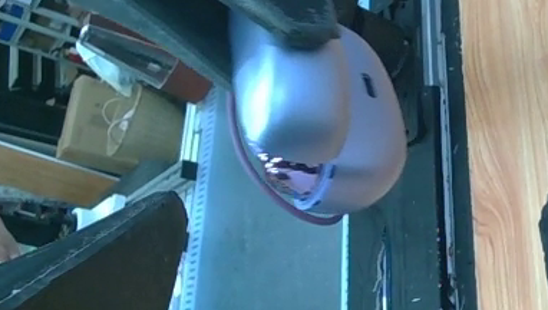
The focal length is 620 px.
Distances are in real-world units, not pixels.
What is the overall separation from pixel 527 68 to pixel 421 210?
15.1cm

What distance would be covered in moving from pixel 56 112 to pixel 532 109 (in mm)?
4950

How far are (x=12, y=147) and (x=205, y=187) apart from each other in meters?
3.83

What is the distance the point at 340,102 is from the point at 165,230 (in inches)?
1.93

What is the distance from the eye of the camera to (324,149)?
5.80 inches

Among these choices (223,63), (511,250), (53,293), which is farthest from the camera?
(511,250)

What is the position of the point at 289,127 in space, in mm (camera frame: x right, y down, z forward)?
(4, -6, 142)

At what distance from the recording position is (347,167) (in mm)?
157

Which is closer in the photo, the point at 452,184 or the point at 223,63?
the point at 223,63

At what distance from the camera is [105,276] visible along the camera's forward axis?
4.53 inches

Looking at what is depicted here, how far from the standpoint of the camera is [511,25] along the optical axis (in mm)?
480

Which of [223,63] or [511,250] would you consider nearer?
[223,63]

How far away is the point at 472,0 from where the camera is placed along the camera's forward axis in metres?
0.53

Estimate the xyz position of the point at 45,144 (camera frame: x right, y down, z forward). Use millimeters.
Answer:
(-1579, -82, 4675)

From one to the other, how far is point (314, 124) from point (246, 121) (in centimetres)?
1.7

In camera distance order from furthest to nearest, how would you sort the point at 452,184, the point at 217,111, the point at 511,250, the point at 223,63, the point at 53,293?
the point at 217,111
the point at 452,184
the point at 511,250
the point at 223,63
the point at 53,293

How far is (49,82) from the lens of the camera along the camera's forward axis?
5.51 metres

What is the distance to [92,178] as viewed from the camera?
177.40 inches

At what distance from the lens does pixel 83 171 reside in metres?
4.47

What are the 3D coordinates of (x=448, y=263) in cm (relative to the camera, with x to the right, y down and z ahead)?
(14.1, 8.8, 48.4)

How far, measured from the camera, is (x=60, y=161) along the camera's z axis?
441.7 cm

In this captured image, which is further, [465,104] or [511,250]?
[465,104]

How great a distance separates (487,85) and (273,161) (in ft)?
1.24
